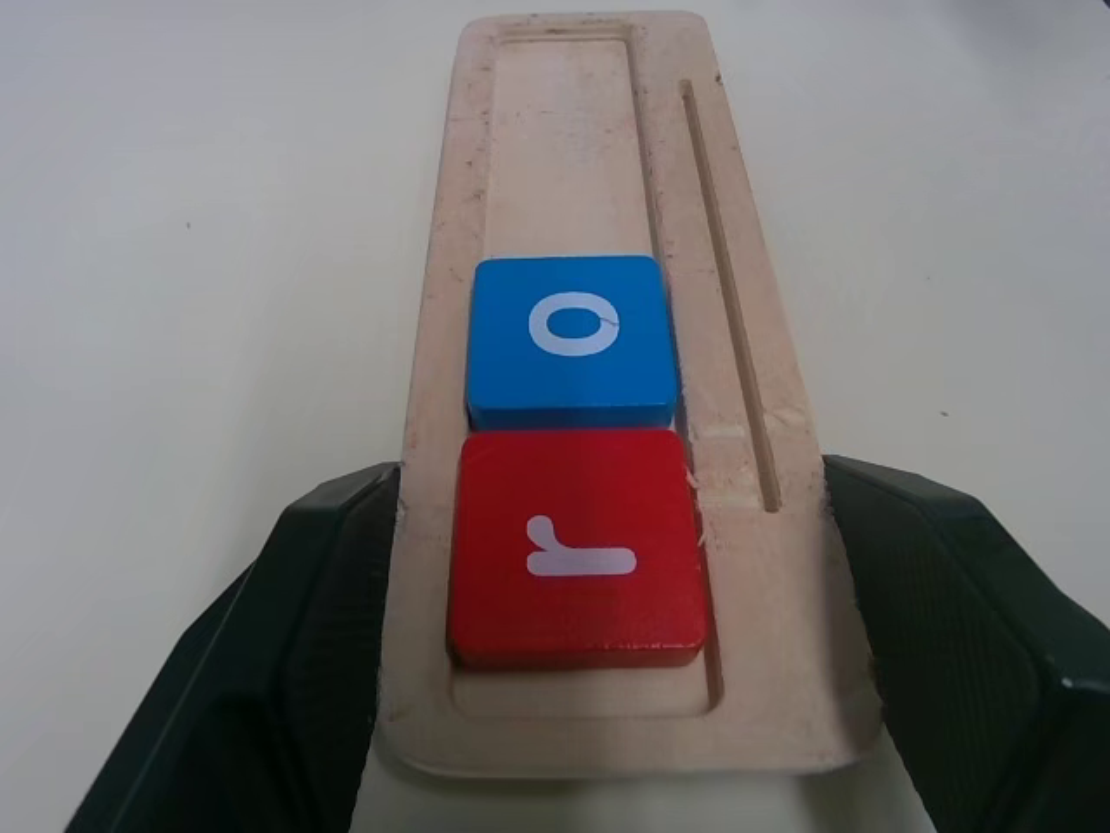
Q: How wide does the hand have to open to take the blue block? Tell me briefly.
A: The width of the blue block is 1.3 inches.
